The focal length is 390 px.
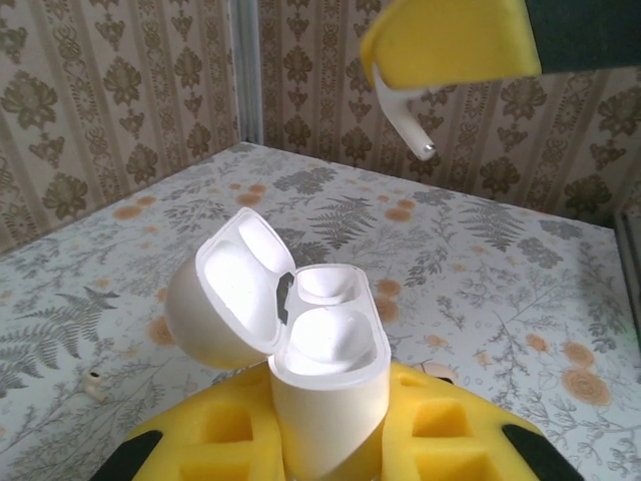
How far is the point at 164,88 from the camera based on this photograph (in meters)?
0.68

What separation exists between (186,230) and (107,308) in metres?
0.16

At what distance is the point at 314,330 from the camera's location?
0.243ft

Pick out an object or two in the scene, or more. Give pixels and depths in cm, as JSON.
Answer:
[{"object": "white charging case", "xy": [326, 371], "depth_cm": 6.6}]

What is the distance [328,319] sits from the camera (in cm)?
7.7

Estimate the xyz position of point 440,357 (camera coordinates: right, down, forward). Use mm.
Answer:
(113, 113, 379)

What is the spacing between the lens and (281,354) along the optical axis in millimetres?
66

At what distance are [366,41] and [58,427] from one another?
359 millimetres

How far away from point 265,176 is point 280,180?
0.102 feet

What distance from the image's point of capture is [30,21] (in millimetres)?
477

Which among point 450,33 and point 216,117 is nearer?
point 450,33

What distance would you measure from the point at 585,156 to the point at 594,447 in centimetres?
47.8

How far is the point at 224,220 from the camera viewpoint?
575 millimetres

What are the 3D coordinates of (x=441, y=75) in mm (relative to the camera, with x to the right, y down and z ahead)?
(30, -42, 99)

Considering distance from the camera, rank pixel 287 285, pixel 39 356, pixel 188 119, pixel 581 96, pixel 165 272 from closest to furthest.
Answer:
pixel 287 285 → pixel 39 356 → pixel 165 272 → pixel 581 96 → pixel 188 119

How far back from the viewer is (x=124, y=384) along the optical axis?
34.0 cm

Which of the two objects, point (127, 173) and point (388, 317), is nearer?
point (388, 317)

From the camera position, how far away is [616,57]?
8.8 cm
